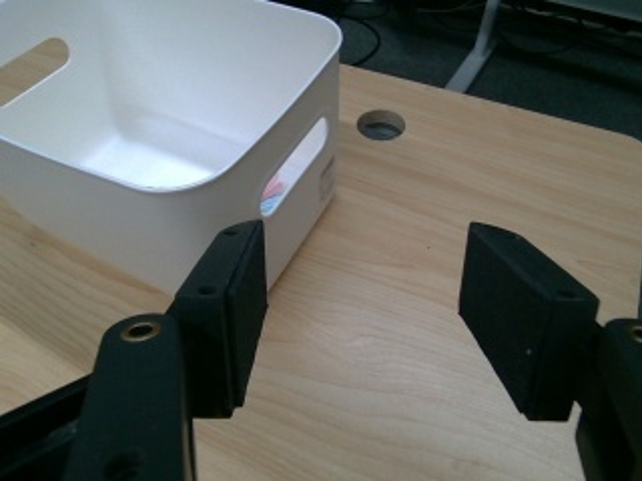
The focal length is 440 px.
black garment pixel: Not found
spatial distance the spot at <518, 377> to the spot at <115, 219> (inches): 9.1
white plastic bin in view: YES
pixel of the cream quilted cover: Cream quilted cover not visible
